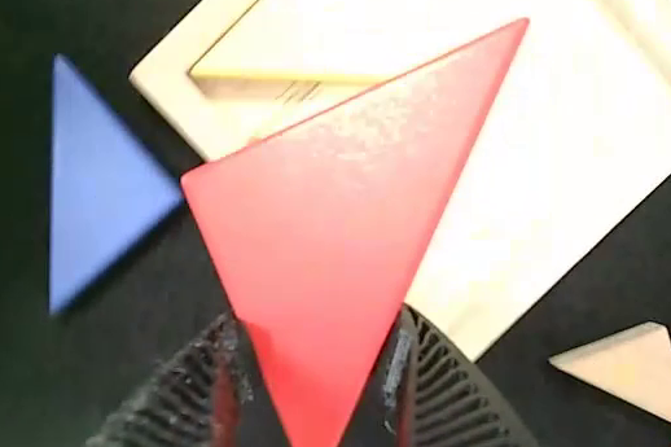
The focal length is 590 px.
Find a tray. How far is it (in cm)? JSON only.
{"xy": [577, 104], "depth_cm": 17.2}
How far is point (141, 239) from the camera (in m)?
0.167
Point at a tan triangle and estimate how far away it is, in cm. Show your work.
Location: (631, 371)
Opposite edges: (618, 398), (654, 323)
Size in the image = sqrt((654 - 618)**2 + (398 - 323)**2) = 83 px
True size ~ 2.5 cm
Distance = focal length * true size / size in the image = 590 * 2.5 / 83 = 17.8 cm
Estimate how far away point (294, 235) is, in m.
0.125
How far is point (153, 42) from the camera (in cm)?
16.1
